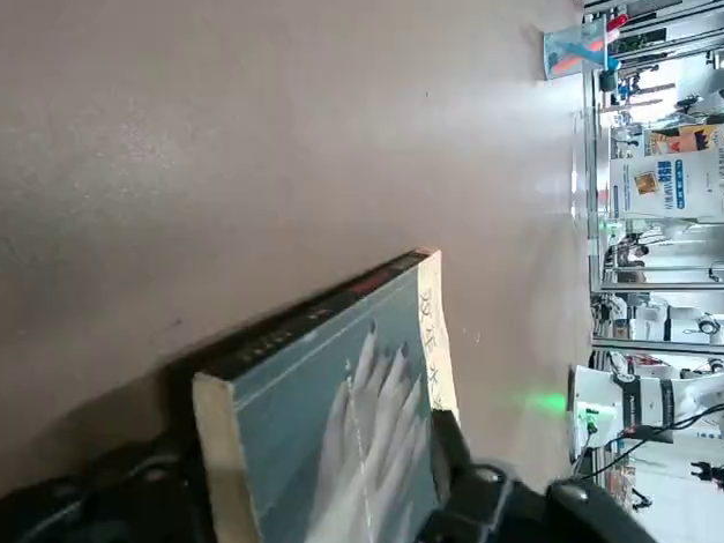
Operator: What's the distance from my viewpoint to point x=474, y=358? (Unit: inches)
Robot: Looks like 16.0in.
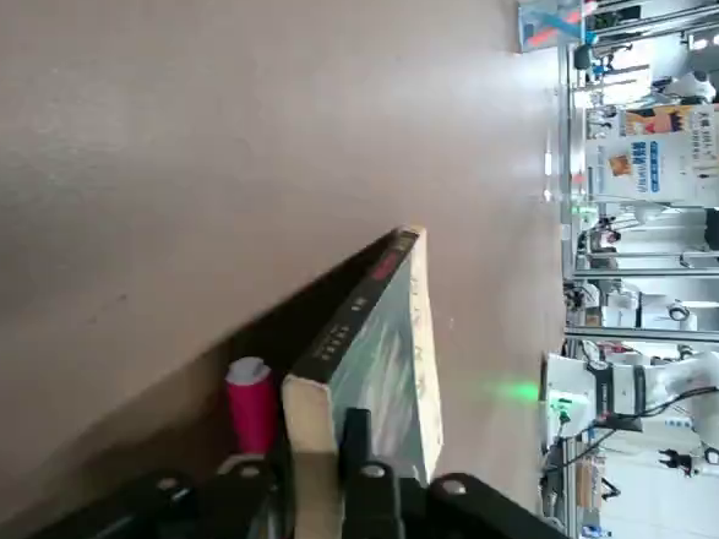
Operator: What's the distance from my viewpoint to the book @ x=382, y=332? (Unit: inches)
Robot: Looks like 7.6in.
